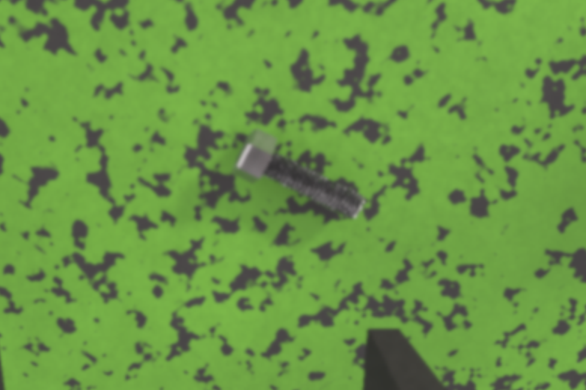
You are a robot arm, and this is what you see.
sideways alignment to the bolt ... right by 2.2 centimeters
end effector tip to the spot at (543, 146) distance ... 8.8 centimeters
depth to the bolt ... 10.5 centimeters
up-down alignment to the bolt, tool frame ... up by 3.4 centimeters
